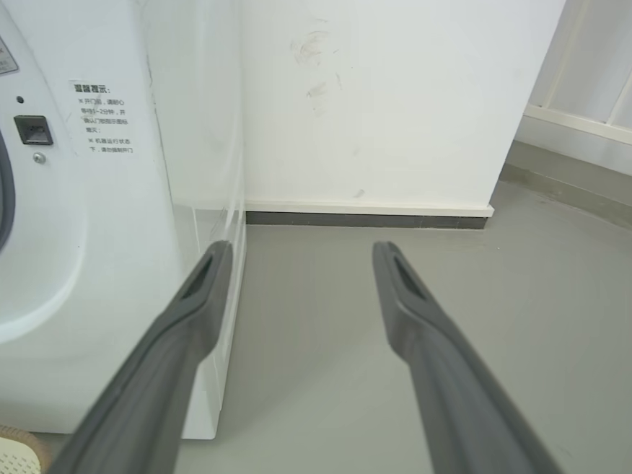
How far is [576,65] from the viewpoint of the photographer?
4.106 feet

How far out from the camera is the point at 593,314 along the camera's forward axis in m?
0.83

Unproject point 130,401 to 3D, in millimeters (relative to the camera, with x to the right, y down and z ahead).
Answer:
(-33, 30, 62)

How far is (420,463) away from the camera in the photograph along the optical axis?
0.54m

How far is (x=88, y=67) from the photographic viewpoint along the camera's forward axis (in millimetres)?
214

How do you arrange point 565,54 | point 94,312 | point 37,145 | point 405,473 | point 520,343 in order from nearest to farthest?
point 37,145 → point 94,312 → point 405,473 → point 520,343 → point 565,54

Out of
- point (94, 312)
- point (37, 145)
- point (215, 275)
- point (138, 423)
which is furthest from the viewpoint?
point (94, 312)

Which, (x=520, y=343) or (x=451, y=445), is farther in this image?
(x=520, y=343)

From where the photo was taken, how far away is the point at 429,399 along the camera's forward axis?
77 millimetres

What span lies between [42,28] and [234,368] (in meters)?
0.58

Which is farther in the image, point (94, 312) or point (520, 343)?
point (520, 343)

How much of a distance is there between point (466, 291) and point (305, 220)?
0.46m

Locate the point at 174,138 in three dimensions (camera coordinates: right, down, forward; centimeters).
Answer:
(-11.3, -8.0, 27.8)

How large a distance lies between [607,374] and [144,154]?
881 millimetres

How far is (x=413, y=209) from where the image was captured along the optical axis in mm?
1008

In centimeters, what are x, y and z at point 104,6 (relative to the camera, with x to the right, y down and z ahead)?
(-12.4, -13.5, 19.6)

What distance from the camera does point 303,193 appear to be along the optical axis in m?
0.98

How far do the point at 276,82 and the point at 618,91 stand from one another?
120.8 cm

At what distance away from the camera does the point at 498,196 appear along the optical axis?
125.1cm

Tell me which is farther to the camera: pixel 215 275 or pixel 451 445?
pixel 215 275

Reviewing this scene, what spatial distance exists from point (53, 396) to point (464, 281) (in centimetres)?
83.7

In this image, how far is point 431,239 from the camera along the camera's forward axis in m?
1.03

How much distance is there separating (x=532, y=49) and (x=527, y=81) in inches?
2.77
